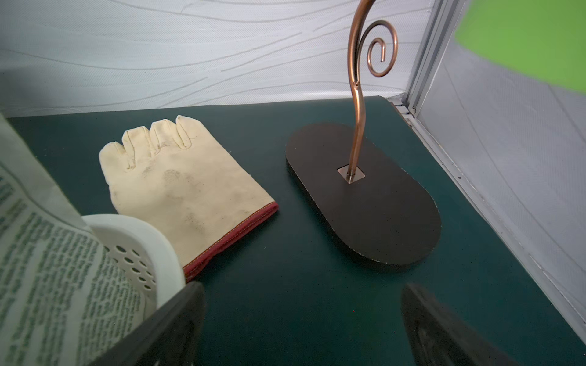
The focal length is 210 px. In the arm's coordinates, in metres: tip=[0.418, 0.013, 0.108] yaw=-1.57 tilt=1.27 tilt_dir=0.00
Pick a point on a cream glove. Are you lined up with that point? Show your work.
Cream glove: pixel (180, 184)
Where the gripper would land if lowered vertically: (298, 342)
Error right in the picture ≈ -0.147 m
Error up in the picture ≈ 0.140 m
Picture right, in the arm's axes = (cos(yaw), sin(yaw)) = (cos(-1.57), sin(-1.57)) = (0.001, -1.000)
Picture up, in the arm's axes = (-sin(yaw), cos(yaw)) = (1.000, 0.001)
Move = error right · picture right + error up · picture up = -0.147 · (0.001, -1.000) + 0.140 · (1.000, 0.001) = (0.140, 0.147) m
New position = tip + move = (0.418, 0.013) + (0.140, 0.147) = (0.558, 0.160) m
Distance to move = √(0.140² + 0.147²) = 0.203 m
Lined up (within 0.02 m)? 0.203 ≥ 0.02, so no
